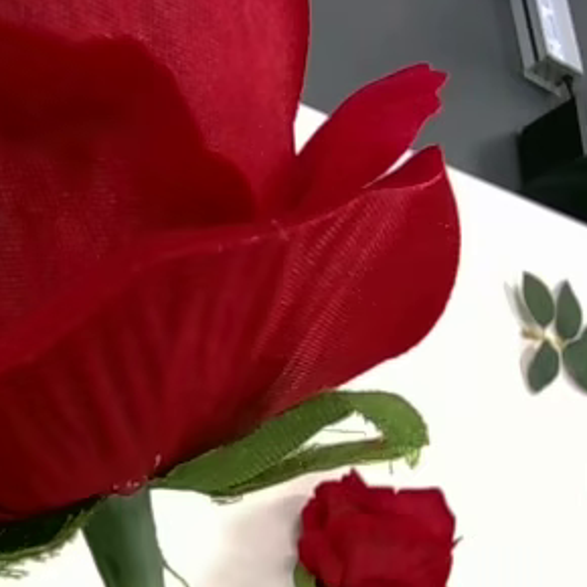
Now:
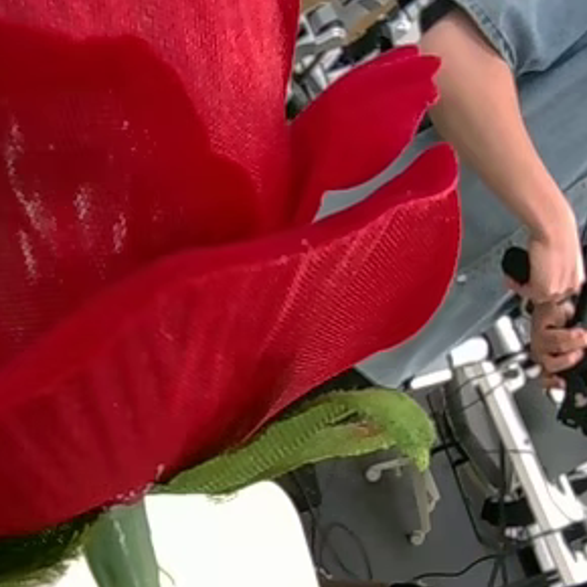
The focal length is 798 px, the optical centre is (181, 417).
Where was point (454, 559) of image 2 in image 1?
out of view
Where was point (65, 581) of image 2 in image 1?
out of view
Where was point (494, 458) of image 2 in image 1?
out of view
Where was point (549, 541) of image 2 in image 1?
out of view
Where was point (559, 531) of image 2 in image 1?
out of view
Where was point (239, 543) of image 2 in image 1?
out of view
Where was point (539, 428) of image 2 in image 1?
out of view
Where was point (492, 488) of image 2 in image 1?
out of view
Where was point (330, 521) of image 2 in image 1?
out of view
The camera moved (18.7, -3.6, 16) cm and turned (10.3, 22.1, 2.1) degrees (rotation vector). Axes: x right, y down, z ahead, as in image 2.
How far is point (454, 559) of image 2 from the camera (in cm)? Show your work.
Match in image 1: out of view, so can't triangulate
Estimated depth ≈ 382.4 cm
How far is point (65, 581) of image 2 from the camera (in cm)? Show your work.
Match in image 1: out of view, so can't triangulate
Estimated depth ≈ 58.2 cm
